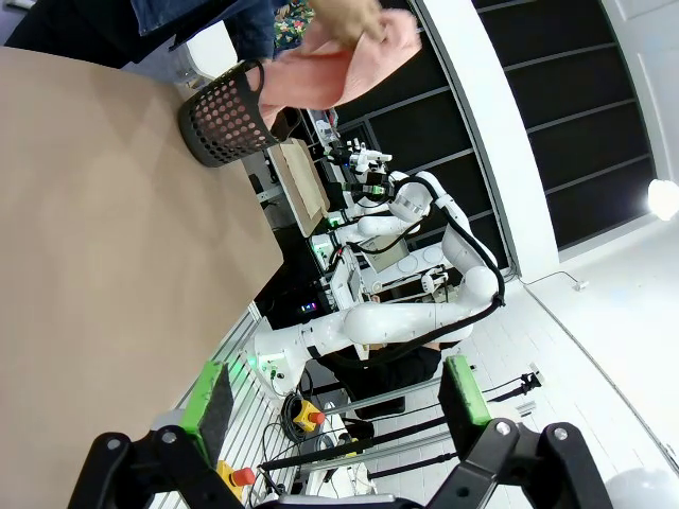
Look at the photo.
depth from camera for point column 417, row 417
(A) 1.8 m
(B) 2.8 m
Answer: B
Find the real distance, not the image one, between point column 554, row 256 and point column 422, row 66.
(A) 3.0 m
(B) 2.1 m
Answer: A
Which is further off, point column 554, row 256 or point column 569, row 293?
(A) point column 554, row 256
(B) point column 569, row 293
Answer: A
